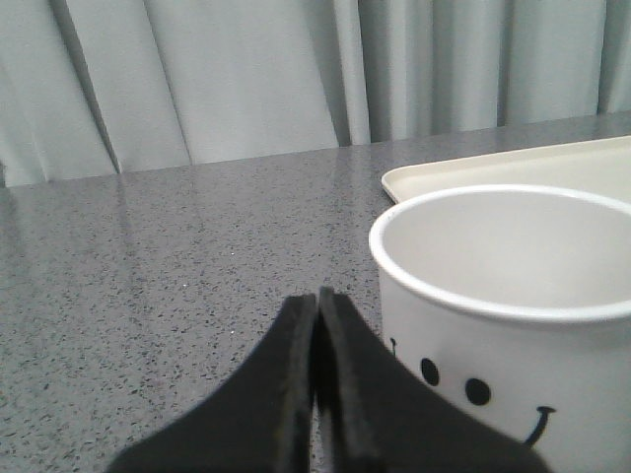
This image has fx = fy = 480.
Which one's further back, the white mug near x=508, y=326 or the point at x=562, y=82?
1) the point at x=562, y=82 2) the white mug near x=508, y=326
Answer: 1)
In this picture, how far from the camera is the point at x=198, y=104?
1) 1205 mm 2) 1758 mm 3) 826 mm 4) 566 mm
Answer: 4)
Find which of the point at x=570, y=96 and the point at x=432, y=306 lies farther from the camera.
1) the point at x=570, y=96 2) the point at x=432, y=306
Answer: 1)
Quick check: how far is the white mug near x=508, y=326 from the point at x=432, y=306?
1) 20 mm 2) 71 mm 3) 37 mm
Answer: 1)
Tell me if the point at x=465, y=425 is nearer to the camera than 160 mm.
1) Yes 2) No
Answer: 1)
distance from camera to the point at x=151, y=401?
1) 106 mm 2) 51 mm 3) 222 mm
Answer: 3)
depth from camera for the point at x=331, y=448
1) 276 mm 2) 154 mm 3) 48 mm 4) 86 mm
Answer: 4)
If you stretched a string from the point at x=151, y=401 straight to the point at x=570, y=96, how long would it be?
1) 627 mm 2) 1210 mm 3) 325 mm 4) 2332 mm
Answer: 1)
